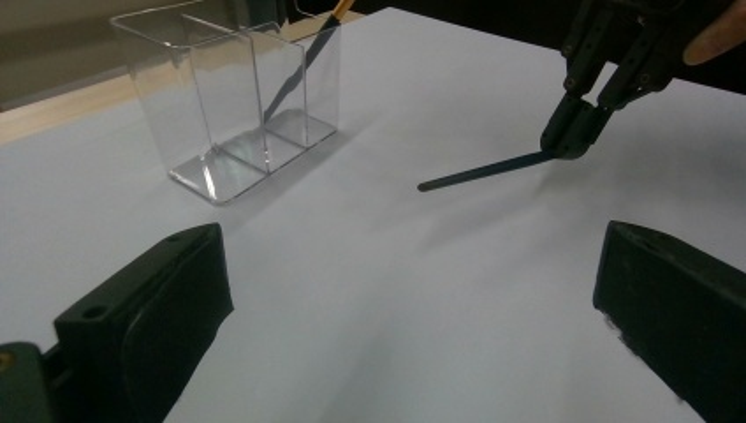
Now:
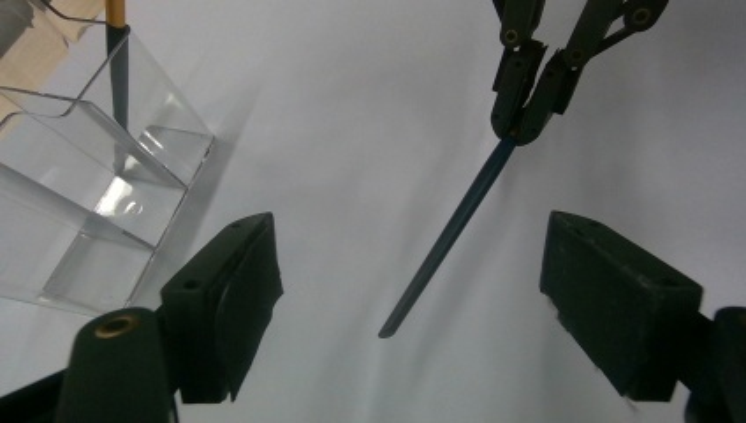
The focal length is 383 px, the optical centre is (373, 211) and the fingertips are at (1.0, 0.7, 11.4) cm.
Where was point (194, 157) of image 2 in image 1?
[318, 135]
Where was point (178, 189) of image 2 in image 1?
[300, 148]
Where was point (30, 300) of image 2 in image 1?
[167, 168]
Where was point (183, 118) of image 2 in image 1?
[327, 108]
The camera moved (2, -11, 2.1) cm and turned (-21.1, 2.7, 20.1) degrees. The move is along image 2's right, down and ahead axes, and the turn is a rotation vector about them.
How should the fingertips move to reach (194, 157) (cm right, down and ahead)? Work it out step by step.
Match in image 1: (318, 135)
Lens distortion: small
Without the rotation = (318, 135) rotated by (21.1, -2.7, -20.1) degrees = (236, 3)
Parallax in y = 3 - 157 = -154 px
Pixels from centre = 3 - 211 = -208 px
Depth = (focal length * move down - pixels from centre * move ahead) / parallax = (383 * (-11) - (-208) * 2.1) / (-154) = (-4213 - (-436.8)) / (-154) = -3776.2 / (-154) = 24.5 cm
Right of the camera = (x - centre x) * depth / focal length = (194 - 373) * 24.5 / 383 = -11.5 cm
Down from the camera = (y - centre y) * depth / focal length = (157 - 211) * 24.5 / 383 = -3.5 cm
From the fingertips = (right, down, depth) - fingertips = (-11.5, -3.5, 24.5) - (1.0, 0.7, 11.4) = (-12.5, -4.2, 13.1) cm
If I closed now, would that point be between the fingertips? no
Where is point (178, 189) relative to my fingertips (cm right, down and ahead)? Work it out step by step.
Match in image 1: (300, 148)
Lens distortion: small
Without the rotation = (300, 148) rotated by (21.1, -2.7, -20.1) degrees = (224, 26)
Parallax in y = 26 - 189 = -163 px
Pixels from centre = 26 - 211 = -185 px
Depth = (focal length * move down - pixels from centre * move ahead) / parallax = (383 * (-11) - (-185) * 2.1) / (-163) = (-4213 - (-388.5)) / (-163) = -3824.5 / (-163) = 23.5 cm
Right of the camera = (x - centre x) * depth / focal length = (178 - 373) * 23.5 / 383 = -12.0 cm
Down from the camera = (y - centre y) * depth / focal length = (189 - 211) * 23.5 / 383 = -1.3 cm
From the fingertips = (right, down, depth) - fingertips = (-12.0, -1.3, 23.5) - (1.0, 0.7, 11.4) = (-13.0, -2.0, 12.1) cm
If I closed now, would that point be between the fingertips? no
